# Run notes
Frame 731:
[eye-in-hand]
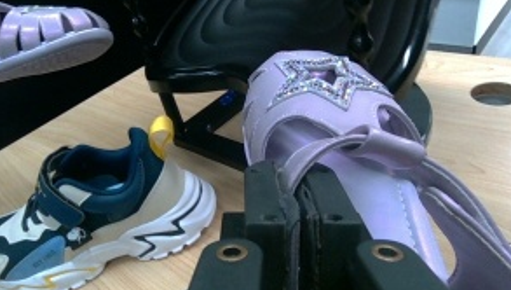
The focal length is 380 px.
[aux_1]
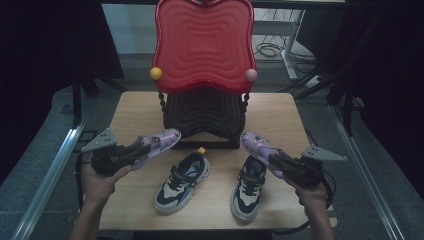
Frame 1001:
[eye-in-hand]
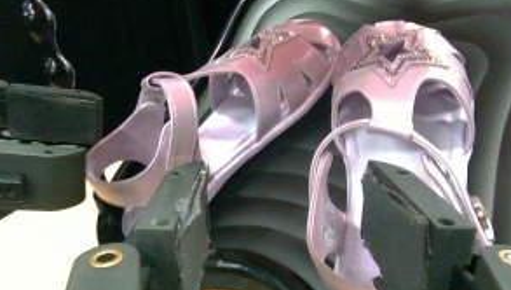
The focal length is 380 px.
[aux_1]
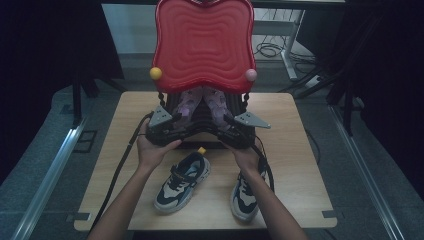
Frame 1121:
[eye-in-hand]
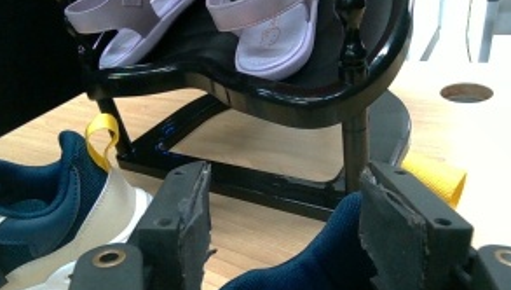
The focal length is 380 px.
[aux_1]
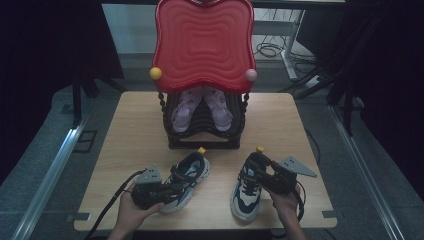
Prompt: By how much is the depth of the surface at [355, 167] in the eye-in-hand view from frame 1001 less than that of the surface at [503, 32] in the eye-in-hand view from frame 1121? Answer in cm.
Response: 129.7

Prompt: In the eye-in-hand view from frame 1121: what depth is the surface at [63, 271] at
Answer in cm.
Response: 23.0

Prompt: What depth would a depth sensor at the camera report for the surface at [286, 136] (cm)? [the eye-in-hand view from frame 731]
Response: 12.7

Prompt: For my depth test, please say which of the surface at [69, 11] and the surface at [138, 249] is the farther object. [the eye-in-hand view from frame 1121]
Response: surface at [69, 11]

